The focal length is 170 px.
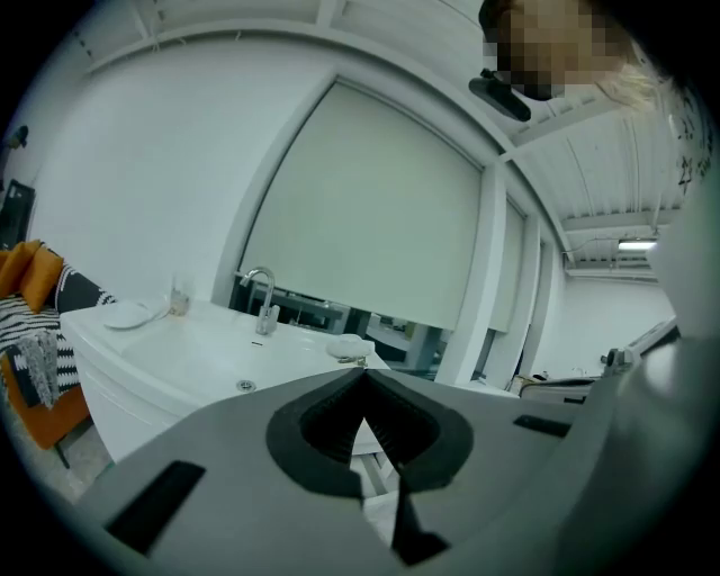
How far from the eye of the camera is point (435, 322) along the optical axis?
1.180 metres

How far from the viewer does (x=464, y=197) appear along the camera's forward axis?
120.8cm

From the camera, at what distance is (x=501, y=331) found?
5.068 feet

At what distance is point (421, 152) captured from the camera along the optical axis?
1.046 meters

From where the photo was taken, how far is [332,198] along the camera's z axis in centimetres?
87.7

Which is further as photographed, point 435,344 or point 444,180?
point 435,344

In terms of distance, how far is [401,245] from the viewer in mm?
1036

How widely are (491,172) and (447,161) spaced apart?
20.94 inches

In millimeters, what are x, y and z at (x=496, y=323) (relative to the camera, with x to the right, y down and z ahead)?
(1436, 404, 1493)

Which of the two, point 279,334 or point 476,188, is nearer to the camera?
point 279,334

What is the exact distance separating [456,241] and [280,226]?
122.0cm

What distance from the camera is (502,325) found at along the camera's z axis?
1539 millimetres

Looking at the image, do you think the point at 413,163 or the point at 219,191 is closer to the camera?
the point at 219,191

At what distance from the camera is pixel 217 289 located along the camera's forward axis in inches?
24.17

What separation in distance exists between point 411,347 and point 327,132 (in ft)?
6.388

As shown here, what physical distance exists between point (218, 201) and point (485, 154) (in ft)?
6.721

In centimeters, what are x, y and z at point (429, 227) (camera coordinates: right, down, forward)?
(47.4, -40.2, 109.9)

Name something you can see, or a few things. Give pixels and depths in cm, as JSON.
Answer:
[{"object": "chrome tap", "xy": [266, 322], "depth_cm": 56.4}]
